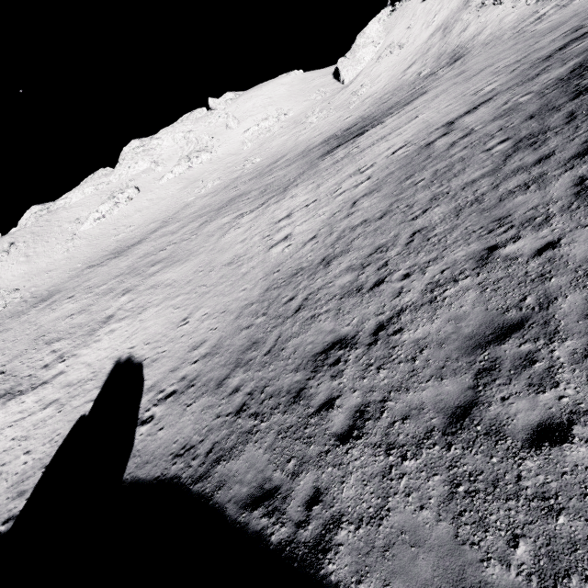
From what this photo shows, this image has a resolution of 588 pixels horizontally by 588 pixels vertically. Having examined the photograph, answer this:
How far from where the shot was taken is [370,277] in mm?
9891

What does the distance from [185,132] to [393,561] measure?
78.0m

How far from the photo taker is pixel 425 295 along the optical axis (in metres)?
7.69

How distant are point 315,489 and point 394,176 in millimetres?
13806

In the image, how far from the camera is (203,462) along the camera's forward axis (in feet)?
27.6

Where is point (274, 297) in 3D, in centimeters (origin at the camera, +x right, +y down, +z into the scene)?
(-90, 15, 1345)

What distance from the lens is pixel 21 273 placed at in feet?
143

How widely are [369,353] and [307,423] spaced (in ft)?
7.57

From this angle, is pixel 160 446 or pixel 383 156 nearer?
pixel 160 446

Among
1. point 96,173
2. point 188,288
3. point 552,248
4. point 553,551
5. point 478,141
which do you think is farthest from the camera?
point 96,173

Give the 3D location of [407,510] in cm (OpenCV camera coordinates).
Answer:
(175, 335, 455)

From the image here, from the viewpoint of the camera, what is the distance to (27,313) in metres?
32.6

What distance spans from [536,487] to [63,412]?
2022 centimetres

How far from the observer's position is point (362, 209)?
46.4 feet

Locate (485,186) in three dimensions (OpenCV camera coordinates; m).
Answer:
(6.15, -3.44, 9.44)

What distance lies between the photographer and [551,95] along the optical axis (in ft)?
36.5

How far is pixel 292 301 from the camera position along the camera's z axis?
12125mm

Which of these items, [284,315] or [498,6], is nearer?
[284,315]

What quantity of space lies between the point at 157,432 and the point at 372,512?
9087 mm

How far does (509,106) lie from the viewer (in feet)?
41.5

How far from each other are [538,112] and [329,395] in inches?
496

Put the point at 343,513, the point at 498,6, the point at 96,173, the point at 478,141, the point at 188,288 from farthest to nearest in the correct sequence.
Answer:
the point at 96,173 → the point at 498,6 → the point at 188,288 → the point at 478,141 → the point at 343,513
